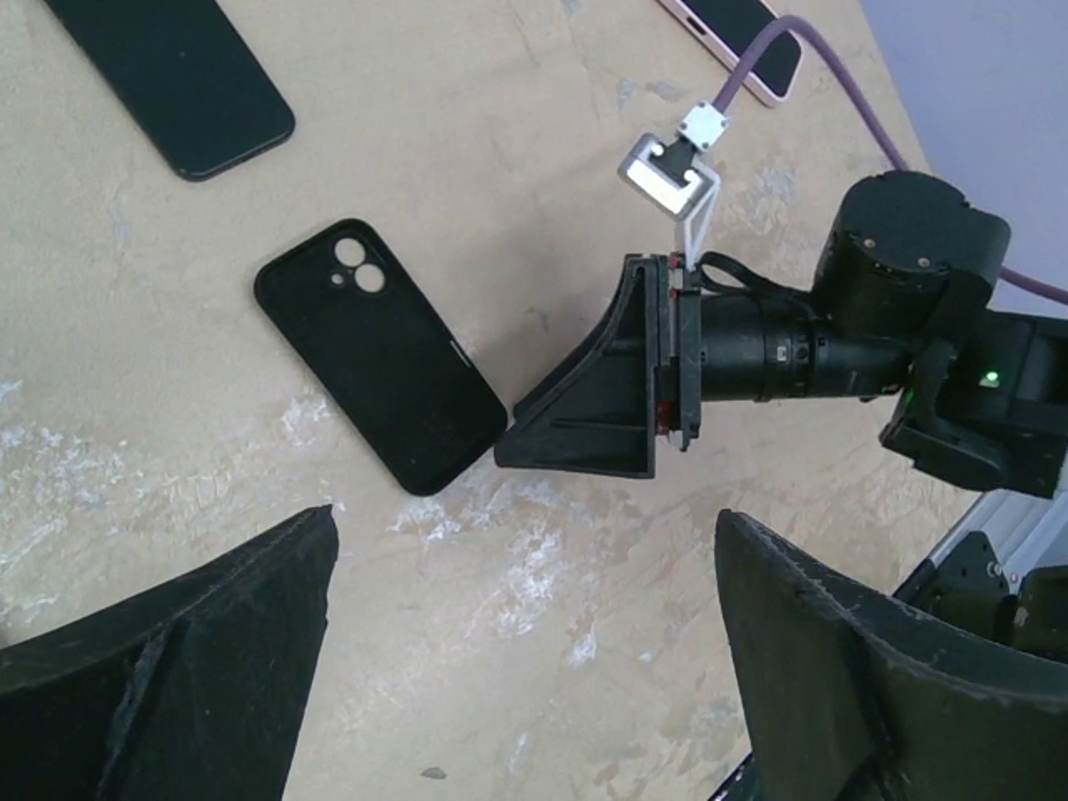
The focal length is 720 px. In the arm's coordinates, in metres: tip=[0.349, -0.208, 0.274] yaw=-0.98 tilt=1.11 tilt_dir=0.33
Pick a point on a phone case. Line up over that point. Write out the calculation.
Phone case: pixel (372, 341)
Spot straight below the gripper: (311, 540)
Offset right in the picture ≈ 0.024 m
Offset up in the picture ≈ 0.109 m
Picture right, in the arm's axes = (cos(yaw), sin(yaw)) = (cos(-0.98), sin(-0.98)) = (0.557, -0.830)
Picture up, in the arm's axes = (-sin(yaw), cos(yaw)) = (0.830, 0.557)
Move = offset right × picture right + offset up × picture up = 0.024 × (0.557, -0.830) + 0.109 × (0.830, 0.557) = (0.104, 0.041) m
Goal = tip + move = (0.349, -0.208) + (0.104, 0.041) = (0.453, -0.167) m
Length of the move = √(0.104² + 0.041²) = 0.112 m
Lined up before the move (within 0.02 m)? 0.112 ≥ 0.02, so no
